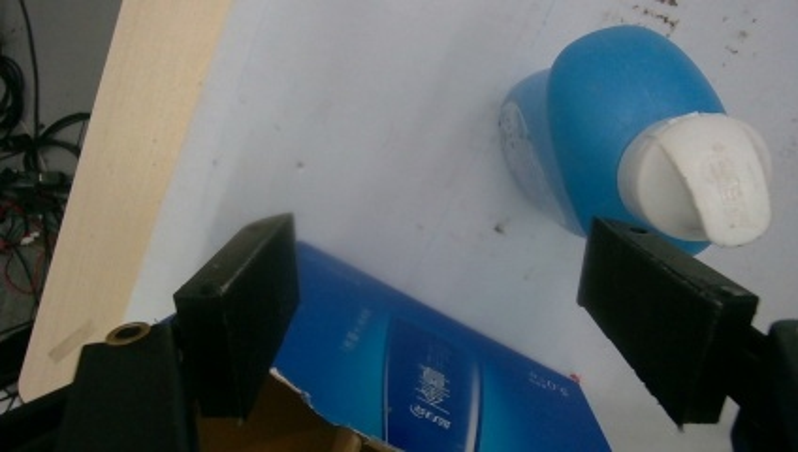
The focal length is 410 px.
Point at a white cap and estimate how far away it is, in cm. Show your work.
Pixel: (693, 170)
Edges: (694, 113), (694, 240)
Size in pixels = 240 - 113 = 127 px
Real size ≈ 3.2 cm
Distance from the camera = focal length · real size / size in pixels = 410 · 3.2 / 127 = 10.3 cm
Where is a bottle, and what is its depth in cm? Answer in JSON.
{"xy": [627, 147], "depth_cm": 11.6}
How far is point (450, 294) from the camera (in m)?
0.316
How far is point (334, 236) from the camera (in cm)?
31.7
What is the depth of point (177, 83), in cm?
31.4
